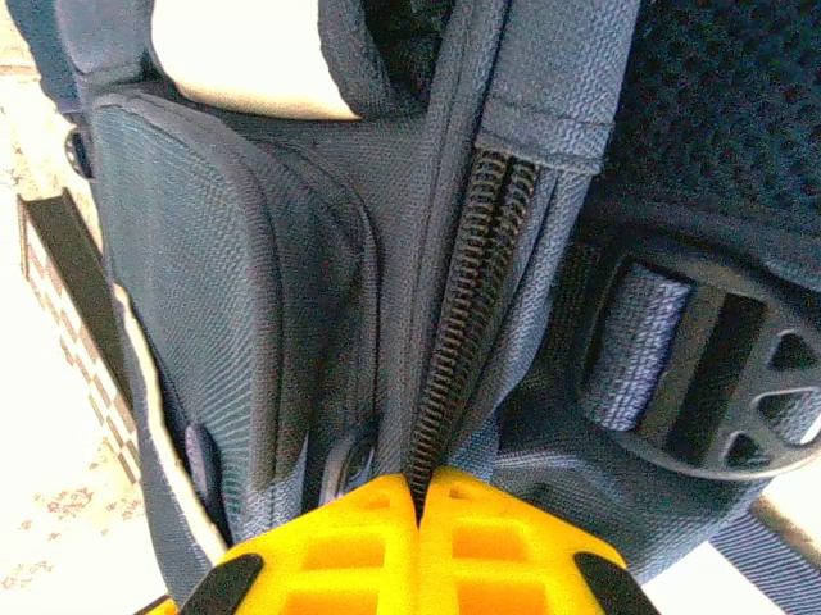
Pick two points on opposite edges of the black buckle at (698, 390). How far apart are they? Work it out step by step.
Actual span ≈ 3.8 cm
Edges: (680, 471), (730, 259)
Apparent span = √((730 - 680)² + (471 - 259)²) = 218 px
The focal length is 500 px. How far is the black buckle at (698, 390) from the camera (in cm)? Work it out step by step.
Distance = focal length · actual span / apparent span = 500 · 3.8 / 218 = 8.7 cm
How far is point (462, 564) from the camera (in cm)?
6.1
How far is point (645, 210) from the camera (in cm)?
9.3
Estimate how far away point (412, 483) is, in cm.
8.6
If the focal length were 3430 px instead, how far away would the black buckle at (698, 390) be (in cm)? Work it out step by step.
Distance = focal length · actual span / apparent span = 3430 · 3.8 / 218 = 59.8 cm
